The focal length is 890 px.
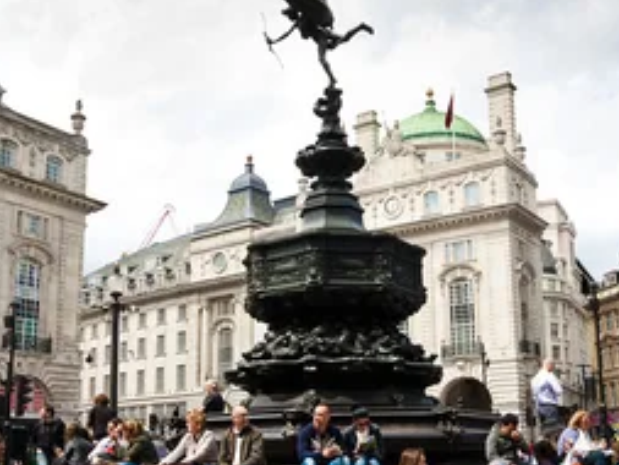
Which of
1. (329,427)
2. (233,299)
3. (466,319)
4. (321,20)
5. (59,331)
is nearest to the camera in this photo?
(329,427)

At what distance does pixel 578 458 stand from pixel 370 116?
56518 mm

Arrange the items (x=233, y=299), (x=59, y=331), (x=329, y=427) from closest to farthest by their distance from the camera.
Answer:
(x=329, y=427), (x=59, y=331), (x=233, y=299)

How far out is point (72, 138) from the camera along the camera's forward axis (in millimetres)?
50957

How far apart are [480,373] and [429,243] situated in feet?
30.7

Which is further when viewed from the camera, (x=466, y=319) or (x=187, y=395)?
(x=187, y=395)

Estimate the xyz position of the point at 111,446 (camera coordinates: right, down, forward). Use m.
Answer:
(-2.68, 2.91, 12.29)

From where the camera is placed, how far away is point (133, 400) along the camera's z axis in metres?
75.4

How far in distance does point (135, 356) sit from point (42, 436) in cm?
5997

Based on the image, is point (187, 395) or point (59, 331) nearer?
point (59, 331)

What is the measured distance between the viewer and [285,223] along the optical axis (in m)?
69.9

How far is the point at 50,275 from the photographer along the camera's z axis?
47865 mm

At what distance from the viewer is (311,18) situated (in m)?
12.7

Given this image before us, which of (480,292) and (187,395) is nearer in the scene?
(480,292)

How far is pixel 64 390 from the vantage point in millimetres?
47139

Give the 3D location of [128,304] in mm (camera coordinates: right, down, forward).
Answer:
(-15596, 6243, 78023)

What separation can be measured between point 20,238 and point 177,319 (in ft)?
93.1

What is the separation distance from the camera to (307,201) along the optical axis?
41.2ft

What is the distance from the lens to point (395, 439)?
35.8 ft

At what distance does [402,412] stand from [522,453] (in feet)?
6.22

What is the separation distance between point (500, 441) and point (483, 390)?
43790 millimetres

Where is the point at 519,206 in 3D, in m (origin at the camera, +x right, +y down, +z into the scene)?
(13.28, -1.62, 55.53)

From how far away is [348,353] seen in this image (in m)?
11.6
